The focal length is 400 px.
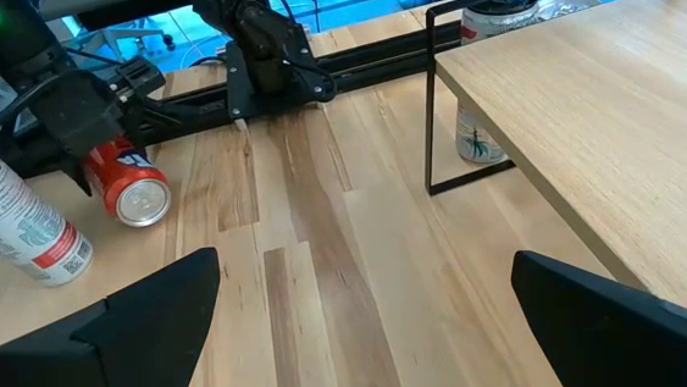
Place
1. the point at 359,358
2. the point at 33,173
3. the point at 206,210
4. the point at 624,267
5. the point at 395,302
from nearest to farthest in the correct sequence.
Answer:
1. the point at 624,267
2. the point at 359,358
3. the point at 395,302
4. the point at 206,210
5. the point at 33,173

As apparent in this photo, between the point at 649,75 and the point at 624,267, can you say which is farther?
the point at 649,75

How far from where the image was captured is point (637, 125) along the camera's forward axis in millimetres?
209

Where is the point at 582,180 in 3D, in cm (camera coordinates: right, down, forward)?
(11.5, -0.6, 19.1)

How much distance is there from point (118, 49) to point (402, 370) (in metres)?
3.03

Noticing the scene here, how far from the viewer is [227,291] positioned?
1.160 feet

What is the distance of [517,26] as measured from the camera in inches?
11.68

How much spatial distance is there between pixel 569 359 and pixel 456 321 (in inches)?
9.09

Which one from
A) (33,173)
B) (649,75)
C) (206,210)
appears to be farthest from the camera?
(33,173)

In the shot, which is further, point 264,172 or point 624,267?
point 264,172

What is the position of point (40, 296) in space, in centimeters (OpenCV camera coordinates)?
(-29.8, 10.1, 38.1)

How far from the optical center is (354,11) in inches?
99.55

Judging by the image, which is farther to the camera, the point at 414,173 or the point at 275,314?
the point at 414,173

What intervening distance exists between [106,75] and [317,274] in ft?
1.00

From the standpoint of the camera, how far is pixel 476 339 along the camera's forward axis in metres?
0.29

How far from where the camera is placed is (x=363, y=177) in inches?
16.65

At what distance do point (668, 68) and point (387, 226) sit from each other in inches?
9.10

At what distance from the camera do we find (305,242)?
377 mm

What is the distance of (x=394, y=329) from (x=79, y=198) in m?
0.41

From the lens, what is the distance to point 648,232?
0.17 meters

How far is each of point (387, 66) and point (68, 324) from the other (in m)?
0.52

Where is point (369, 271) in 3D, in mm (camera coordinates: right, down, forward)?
(22, 68, 345)

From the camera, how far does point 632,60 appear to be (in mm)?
246
